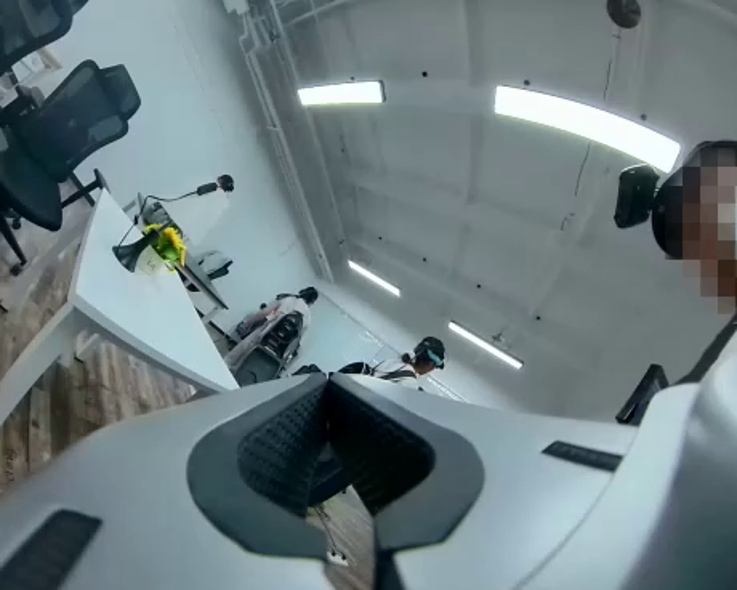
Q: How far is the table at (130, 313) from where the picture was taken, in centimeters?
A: 39.3 cm from the camera.
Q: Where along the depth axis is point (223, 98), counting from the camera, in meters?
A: Approximately 2.372 m.
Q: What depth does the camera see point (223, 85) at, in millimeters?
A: Roughly 2261 mm.
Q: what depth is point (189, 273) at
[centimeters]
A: I'd say 175.2 cm.
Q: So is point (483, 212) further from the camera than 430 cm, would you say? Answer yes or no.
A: no
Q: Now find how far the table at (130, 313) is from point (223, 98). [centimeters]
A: Somewhere around 380.8 cm.
